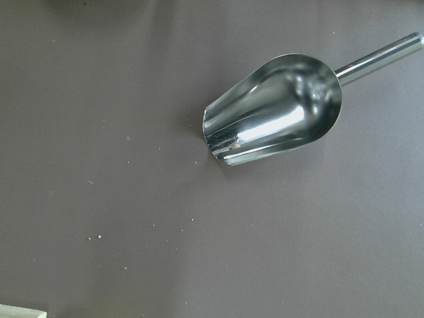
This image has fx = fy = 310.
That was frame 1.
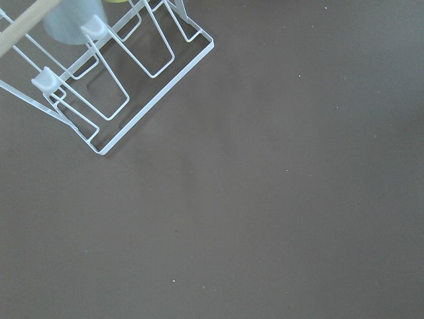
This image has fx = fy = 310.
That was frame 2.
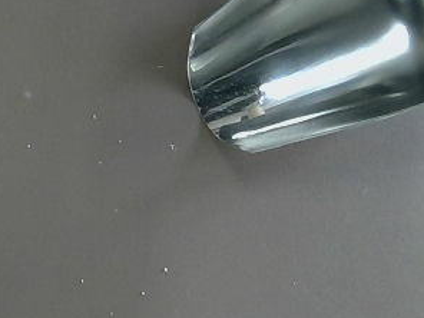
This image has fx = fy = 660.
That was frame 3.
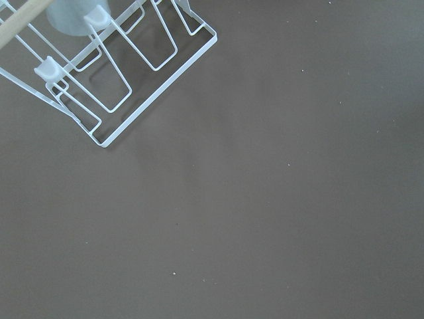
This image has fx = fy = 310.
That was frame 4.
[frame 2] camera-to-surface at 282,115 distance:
0.417m
